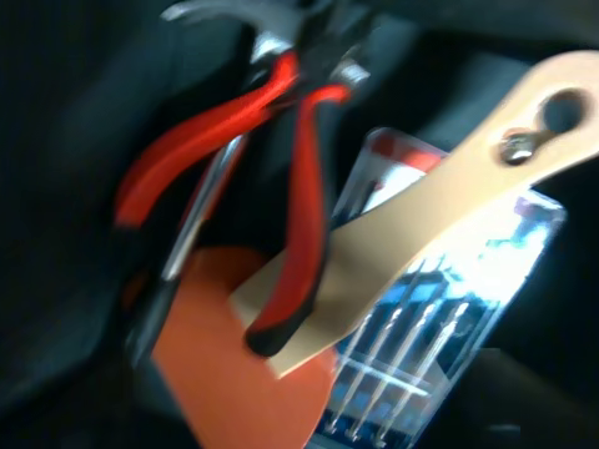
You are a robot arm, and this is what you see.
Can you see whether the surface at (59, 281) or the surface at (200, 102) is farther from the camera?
The surface at (200, 102)
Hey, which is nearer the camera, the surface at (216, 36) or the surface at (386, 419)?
The surface at (216, 36)
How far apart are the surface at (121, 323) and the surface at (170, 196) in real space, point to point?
2.2 inches
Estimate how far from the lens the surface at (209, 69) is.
5.8 inches
